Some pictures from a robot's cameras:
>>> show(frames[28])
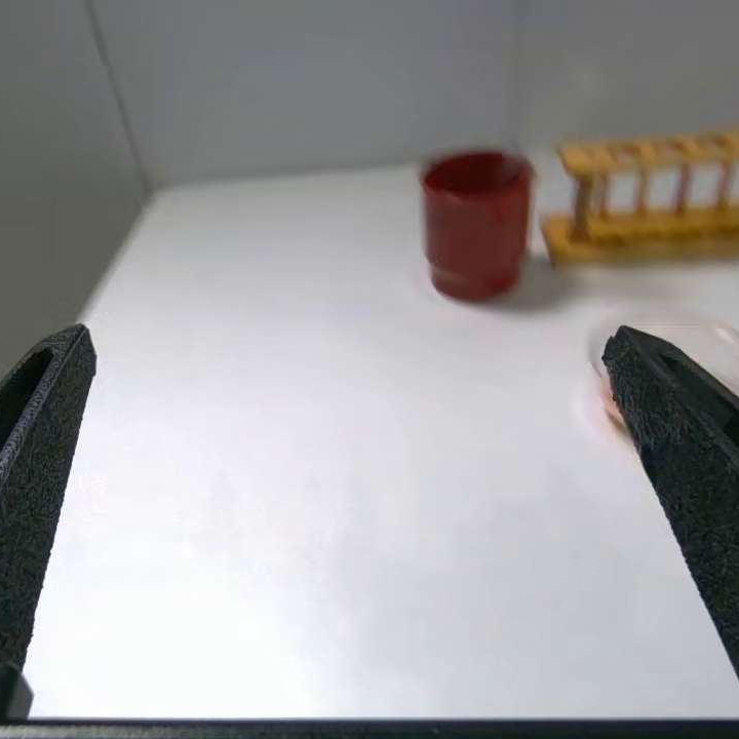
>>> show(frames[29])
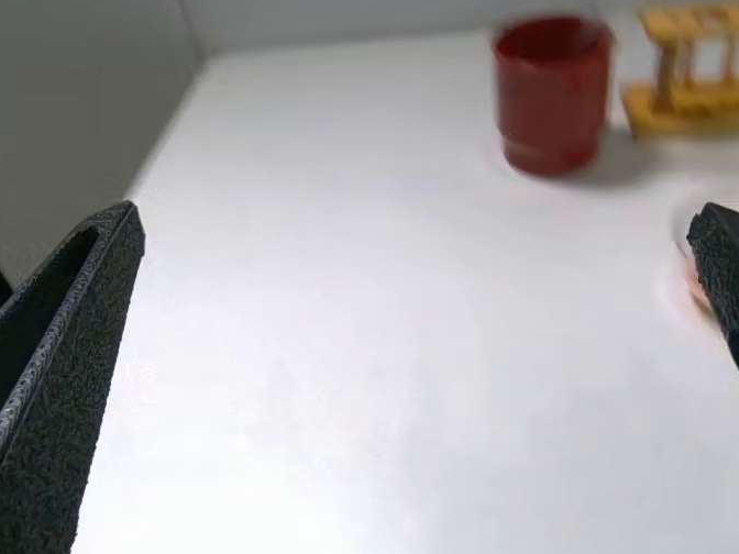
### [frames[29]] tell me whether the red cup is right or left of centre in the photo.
Right

